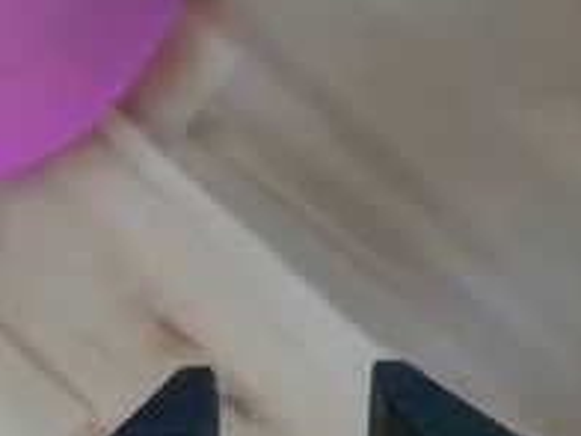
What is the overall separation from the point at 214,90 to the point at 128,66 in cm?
3.5

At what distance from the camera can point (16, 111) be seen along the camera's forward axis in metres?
0.336

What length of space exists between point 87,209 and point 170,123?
4.4 centimetres

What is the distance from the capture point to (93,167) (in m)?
0.344

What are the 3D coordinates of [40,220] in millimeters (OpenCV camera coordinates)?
(-93, 1, 349)

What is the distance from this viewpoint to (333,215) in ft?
1.107

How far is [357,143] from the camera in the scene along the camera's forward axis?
1.095 ft

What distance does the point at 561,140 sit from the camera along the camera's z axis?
32.7cm

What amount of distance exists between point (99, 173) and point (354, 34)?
102mm

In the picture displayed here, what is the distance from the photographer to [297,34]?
13.05 inches

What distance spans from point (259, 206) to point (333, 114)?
4.1cm

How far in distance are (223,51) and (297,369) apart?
115 millimetres

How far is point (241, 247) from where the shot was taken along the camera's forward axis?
34.2 cm

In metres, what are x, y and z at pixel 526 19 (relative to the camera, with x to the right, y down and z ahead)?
(0.076, -0.065, 0.324)

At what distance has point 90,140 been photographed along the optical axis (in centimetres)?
34.3

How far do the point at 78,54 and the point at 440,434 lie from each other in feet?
0.899

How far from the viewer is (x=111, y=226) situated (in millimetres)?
346

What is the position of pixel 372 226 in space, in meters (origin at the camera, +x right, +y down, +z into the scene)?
(0.027, 0.003, 0.336)
